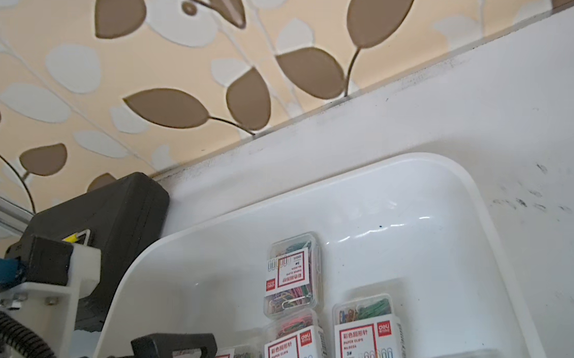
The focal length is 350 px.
- depth at the spot at pixel (320, 244): 350mm
- farther target (the spot at pixel (356, 101), the spot at pixel (248, 207)): the spot at pixel (356, 101)
- more remote of the spot at pixel (243, 230) and the spot at pixel (398, 271): the spot at pixel (243, 230)
- point-to-point distance the spot at pixel (406, 288)–the spot at pixel (248, 207): 165mm
- the spot at pixel (72, 128) or the spot at pixel (406, 288) farther away: the spot at pixel (72, 128)
